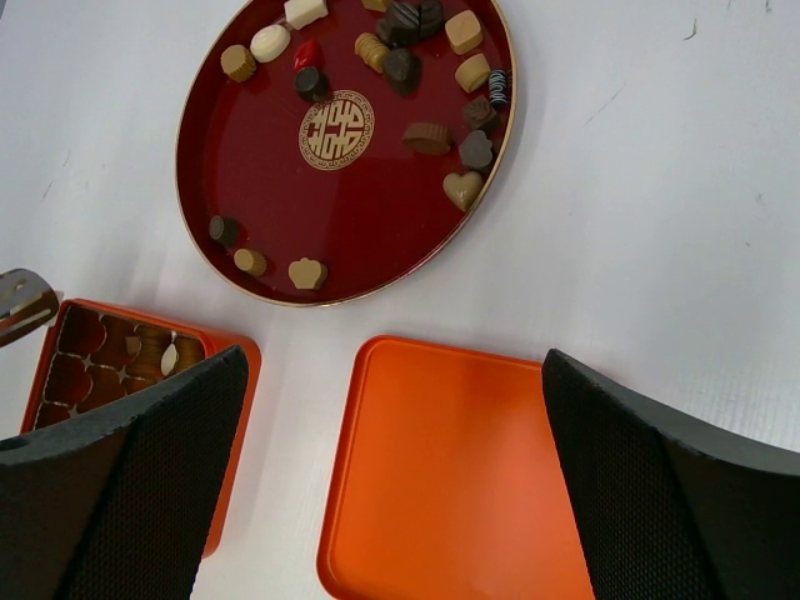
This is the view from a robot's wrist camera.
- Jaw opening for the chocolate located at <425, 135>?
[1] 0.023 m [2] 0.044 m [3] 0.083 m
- 1
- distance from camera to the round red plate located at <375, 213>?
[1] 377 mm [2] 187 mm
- 1
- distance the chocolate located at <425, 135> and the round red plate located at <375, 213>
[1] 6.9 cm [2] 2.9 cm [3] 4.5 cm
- 1
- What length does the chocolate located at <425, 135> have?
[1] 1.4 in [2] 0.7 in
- 1
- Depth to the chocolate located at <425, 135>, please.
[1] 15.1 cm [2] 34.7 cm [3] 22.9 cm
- 2
